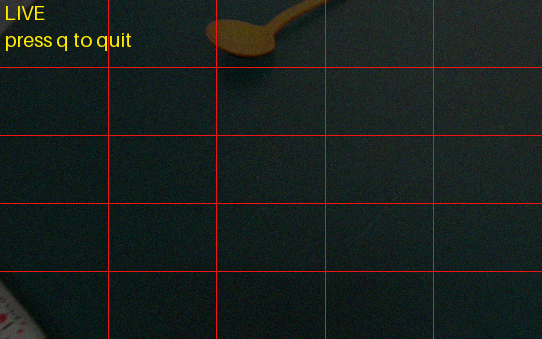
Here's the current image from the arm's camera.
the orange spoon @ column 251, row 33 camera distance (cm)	25
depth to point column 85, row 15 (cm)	28
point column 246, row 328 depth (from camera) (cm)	15
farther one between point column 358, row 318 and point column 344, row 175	point column 344, row 175
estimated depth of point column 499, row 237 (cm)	16
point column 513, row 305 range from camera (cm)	14
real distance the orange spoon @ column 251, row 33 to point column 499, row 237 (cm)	20
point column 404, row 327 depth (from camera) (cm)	14
